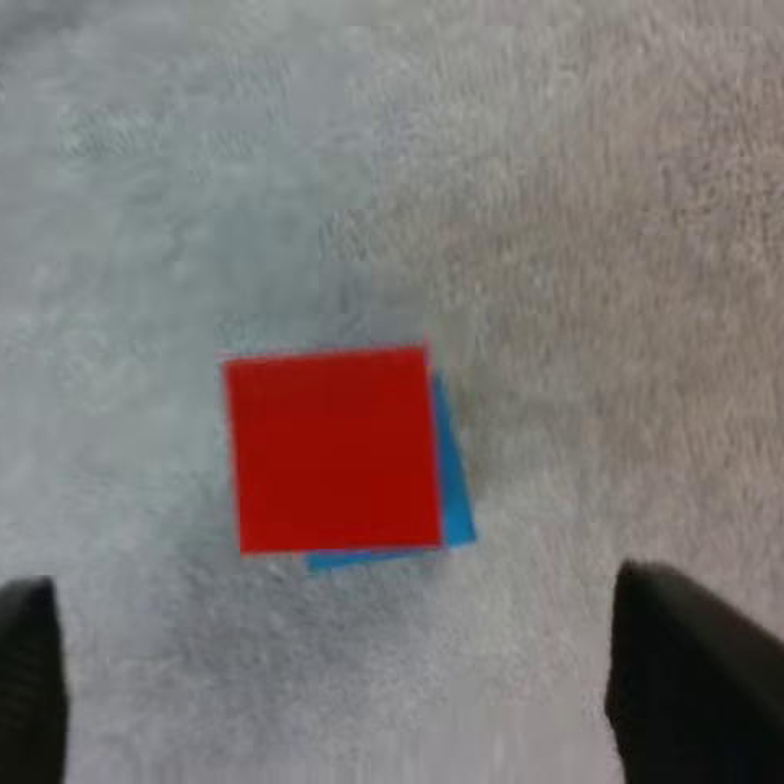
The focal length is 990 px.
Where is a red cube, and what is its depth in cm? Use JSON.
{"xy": [332, 449], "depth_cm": 18.0}
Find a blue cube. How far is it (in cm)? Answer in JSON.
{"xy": [458, 492], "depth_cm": 22.0}
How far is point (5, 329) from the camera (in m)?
0.258
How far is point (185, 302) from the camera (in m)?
0.253
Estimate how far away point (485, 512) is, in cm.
25.2
